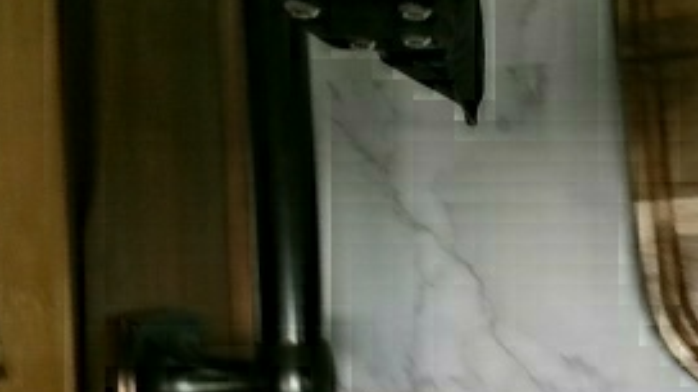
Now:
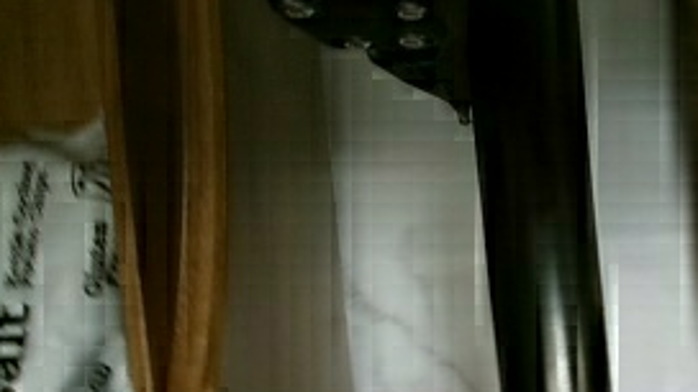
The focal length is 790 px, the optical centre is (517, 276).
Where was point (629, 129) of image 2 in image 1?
[581, 110]
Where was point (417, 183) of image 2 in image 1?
[437, 145]
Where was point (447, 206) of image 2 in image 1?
[457, 161]
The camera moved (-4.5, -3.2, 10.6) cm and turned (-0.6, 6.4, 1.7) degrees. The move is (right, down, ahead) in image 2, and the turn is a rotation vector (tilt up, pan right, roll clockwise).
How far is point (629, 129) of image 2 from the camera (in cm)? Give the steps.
Same point in image 1: (581, 110)
Lens distortion: small
Without the rotation = (581, 110) rotated by (0.6, -6.4, -1.7) degrees = (488, 101)
Shift in x = 488 - 629 = -141 px
Pixels from centre = 488 - 517 = -29 px
Depth = (focal length * move right - pixels from centre * move ahead) / shift = (790 * (-4.5) - (-29) * 10.6) / (-141) = (-3555 - (-307.4)) / (-141) = -3247.6 / (-141) = 23.0 cm
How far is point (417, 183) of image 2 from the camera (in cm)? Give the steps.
Same point in image 1: (437, 145)
Lens distortion: small
Without the rotation = (437, 145) rotated by (0.6, -6.4, -1.7) degrees = (342, 138)
Shift in x = 342 - 417 = -75 px
Pixels from centre = 342 - 517 = -175 px
Depth = (focal length * move right - pixels from centre * move ahead) / shift = (790 * (-4.5) - (-175) * 10.6) / (-75) = (-3555 - (-1855)) / (-75) = -1700 / (-75) = 22.7 cm
